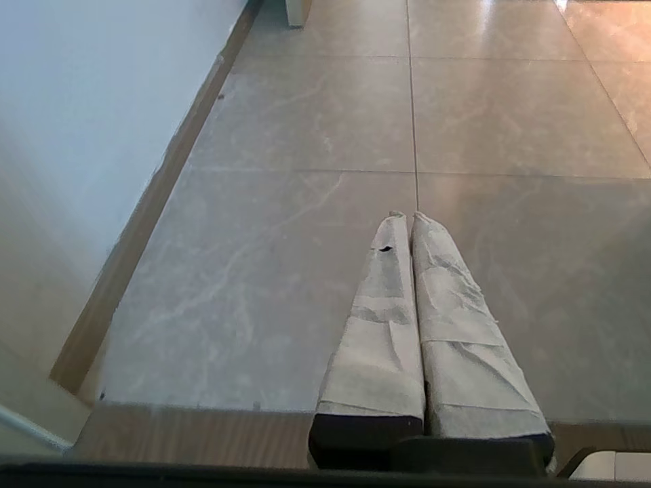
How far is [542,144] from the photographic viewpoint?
1170mm

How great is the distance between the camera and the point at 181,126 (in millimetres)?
1192

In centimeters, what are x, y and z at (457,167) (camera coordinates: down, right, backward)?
(-20.1, 34.4, -112.8)

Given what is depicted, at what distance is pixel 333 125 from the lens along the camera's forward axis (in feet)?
4.205

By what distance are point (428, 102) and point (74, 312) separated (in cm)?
107.7

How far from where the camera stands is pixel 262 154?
1.207 m

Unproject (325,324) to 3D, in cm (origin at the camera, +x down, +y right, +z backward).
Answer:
(15.5, 0.0, -84.4)

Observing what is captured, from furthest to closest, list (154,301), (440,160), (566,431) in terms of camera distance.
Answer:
(440,160), (154,301), (566,431)

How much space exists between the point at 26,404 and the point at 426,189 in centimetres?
87.1

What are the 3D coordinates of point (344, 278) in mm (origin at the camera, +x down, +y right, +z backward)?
(71, 39, -916)

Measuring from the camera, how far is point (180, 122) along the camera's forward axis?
1.194m

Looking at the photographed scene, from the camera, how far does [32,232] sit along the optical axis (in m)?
0.709

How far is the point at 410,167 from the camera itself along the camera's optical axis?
3.735ft

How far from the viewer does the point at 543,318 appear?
2.685 ft

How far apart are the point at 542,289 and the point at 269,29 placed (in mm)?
1417

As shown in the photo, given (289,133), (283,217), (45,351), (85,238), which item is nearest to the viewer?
(45,351)

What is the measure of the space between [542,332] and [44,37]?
3.204 ft

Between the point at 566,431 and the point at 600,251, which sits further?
the point at 600,251

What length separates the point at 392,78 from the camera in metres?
1.439

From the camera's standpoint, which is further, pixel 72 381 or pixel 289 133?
pixel 289 133

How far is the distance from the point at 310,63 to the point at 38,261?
111.1cm

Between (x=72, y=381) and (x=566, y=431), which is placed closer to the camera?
(x=566, y=431)

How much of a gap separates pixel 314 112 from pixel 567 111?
76.3 cm
